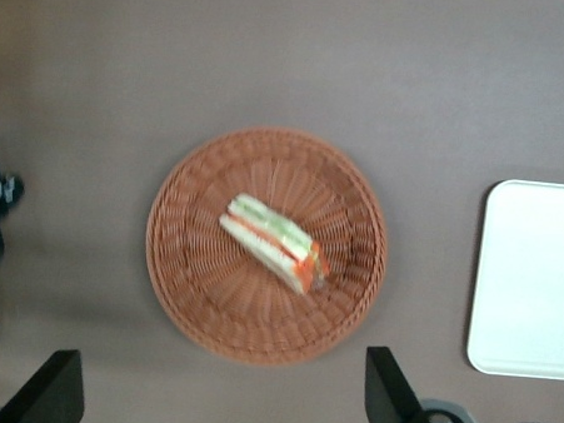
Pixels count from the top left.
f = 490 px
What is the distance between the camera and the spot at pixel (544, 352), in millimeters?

665 mm

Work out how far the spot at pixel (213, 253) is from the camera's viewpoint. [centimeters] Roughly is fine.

64 cm

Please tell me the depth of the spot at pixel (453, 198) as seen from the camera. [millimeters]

642 mm

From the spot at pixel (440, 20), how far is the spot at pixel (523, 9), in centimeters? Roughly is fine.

11 cm

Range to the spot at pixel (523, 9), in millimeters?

613 mm

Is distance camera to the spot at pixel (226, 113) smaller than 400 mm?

no

